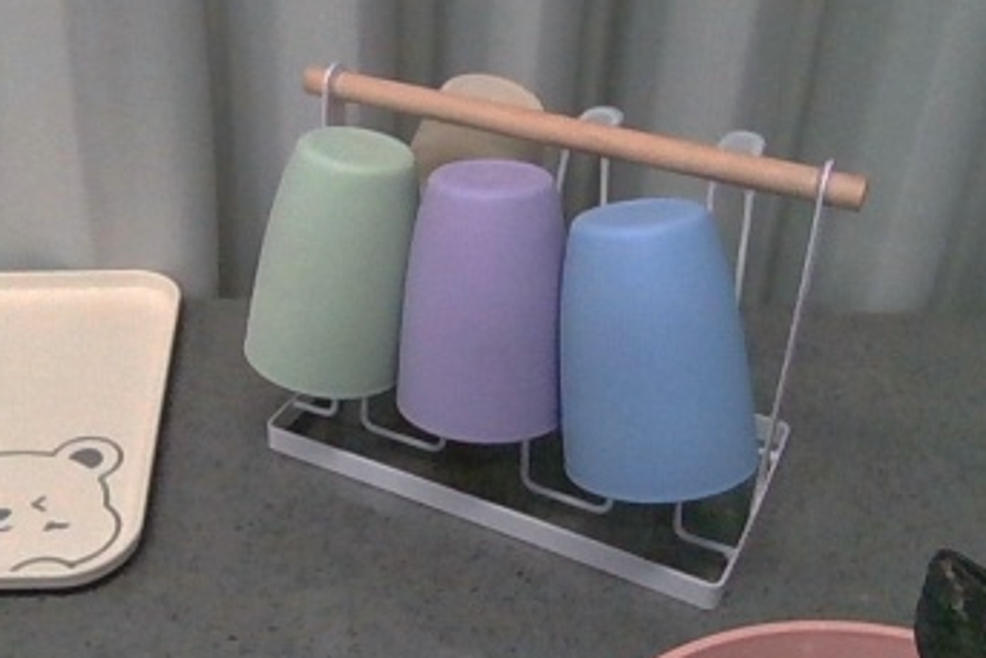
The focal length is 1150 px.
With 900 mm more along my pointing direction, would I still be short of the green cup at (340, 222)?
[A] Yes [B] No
[B] No
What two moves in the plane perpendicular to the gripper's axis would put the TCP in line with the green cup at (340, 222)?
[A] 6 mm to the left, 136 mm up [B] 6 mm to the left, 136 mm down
[B] 6 mm to the left, 136 mm down
